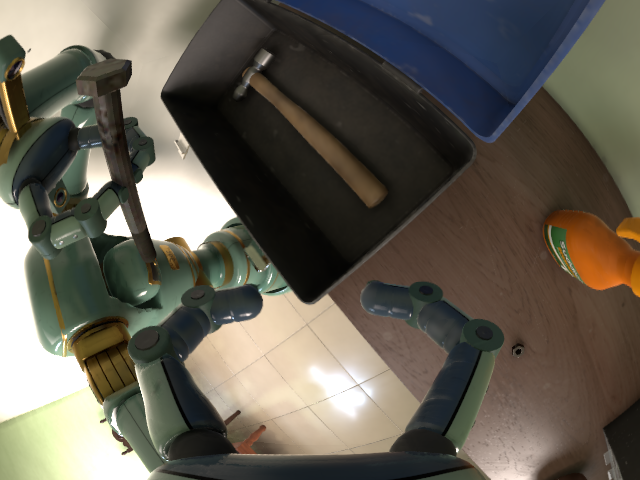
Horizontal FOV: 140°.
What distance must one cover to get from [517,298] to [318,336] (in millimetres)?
1212

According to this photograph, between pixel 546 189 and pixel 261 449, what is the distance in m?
2.689

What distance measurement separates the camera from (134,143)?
3.65 inches

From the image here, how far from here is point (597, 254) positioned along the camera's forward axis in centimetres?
12.6

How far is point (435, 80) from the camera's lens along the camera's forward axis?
0.162m

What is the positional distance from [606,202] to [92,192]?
108.3 cm

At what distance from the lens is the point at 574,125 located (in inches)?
7.49

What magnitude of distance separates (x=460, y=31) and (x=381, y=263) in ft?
0.905

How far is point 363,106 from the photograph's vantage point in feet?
1.012

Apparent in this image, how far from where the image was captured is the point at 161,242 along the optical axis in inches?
18.21

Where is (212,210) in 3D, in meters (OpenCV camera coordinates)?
(-0.486, -0.133, 1.110)

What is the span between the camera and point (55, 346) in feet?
0.668

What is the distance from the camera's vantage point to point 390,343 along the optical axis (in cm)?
34.1

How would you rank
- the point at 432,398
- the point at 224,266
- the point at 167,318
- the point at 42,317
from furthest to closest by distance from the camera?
1. the point at 224,266
2. the point at 42,317
3. the point at 167,318
4. the point at 432,398

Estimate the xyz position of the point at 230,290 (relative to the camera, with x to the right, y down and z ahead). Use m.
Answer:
(-0.027, 0.015, 0.075)

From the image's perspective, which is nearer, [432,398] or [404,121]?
[432,398]

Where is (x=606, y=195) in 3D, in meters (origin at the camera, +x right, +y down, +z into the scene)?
(0.360, -0.056, 0.181)

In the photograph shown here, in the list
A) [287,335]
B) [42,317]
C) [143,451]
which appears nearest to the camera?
[143,451]

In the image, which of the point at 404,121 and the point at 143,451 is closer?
the point at 143,451

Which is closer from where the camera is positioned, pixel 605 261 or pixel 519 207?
pixel 605 261

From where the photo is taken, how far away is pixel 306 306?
1.359 metres

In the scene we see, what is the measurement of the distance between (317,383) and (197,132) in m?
1.493

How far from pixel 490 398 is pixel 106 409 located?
0.514 metres
